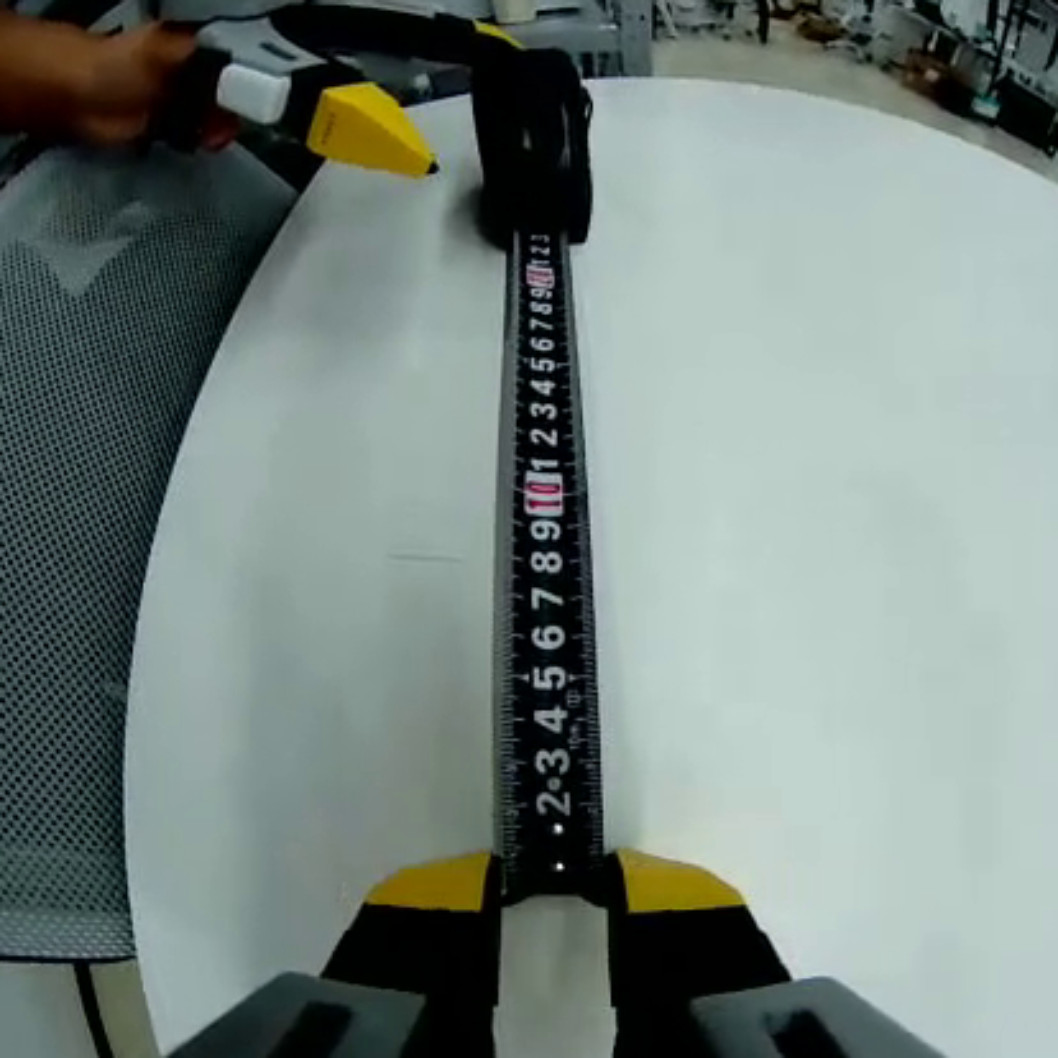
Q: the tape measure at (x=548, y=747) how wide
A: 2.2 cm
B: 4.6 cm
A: A
